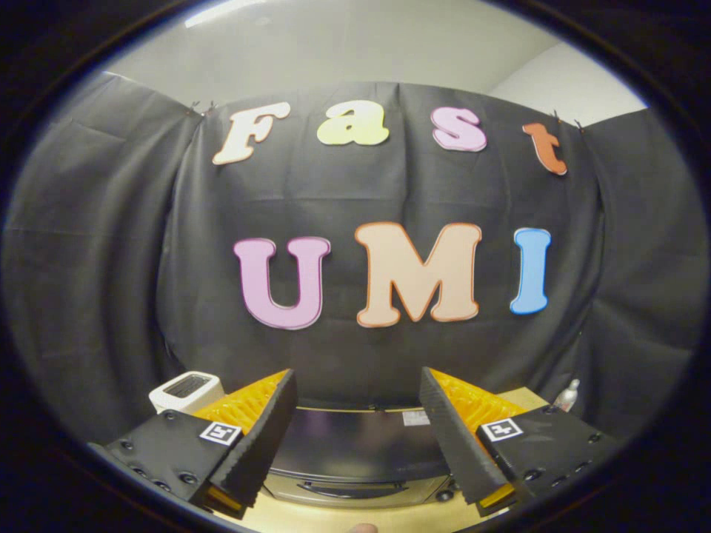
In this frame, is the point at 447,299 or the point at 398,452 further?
the point at 447,299

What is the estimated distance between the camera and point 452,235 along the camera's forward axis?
62.4 cm

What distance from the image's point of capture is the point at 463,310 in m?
0.628

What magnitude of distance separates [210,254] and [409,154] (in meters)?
0.701

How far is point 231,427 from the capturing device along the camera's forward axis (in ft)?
0.200

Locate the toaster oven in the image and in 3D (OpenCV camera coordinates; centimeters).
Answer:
[356, 451], at (-0.1, 32.9, 26.9)

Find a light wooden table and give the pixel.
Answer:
(334, 517)

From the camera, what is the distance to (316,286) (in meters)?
0.634

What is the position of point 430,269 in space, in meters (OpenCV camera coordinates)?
(0.200, 0.009, 0.625)

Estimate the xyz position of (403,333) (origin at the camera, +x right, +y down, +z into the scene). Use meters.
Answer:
(0.130, 0.209, 0.631)

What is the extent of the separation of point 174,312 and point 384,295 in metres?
0.716

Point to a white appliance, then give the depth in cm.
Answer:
(184,390), 39.8 cm

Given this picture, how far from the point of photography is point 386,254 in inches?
24.53

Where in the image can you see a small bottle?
(566, 396)

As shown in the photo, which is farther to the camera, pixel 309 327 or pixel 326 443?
pixel 309 327

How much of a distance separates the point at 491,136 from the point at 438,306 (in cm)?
70.6

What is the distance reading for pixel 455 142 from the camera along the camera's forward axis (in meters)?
0.653

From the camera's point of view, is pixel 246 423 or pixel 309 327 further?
pixel 309 327

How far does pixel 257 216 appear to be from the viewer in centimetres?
65.8

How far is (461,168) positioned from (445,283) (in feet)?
1.343

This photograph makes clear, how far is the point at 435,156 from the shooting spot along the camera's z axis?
641 millimetres
